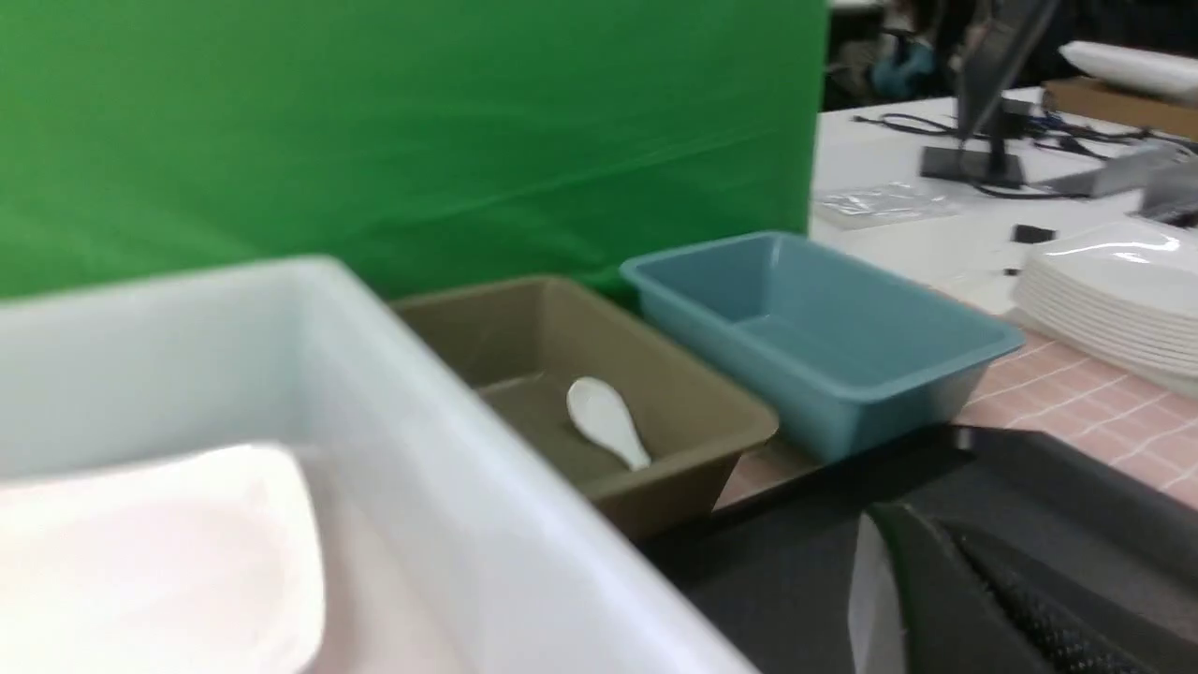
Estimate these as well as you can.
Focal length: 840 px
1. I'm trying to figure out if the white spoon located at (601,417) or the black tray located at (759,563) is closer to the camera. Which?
The closer one is the black tray.
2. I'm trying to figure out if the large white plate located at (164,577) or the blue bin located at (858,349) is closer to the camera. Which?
The closer one is the large white plate.
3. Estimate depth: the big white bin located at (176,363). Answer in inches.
Close to 22.6 inches.
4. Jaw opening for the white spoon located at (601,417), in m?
roughly 0.040 metres
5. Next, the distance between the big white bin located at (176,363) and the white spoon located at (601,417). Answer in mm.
310 millimetres
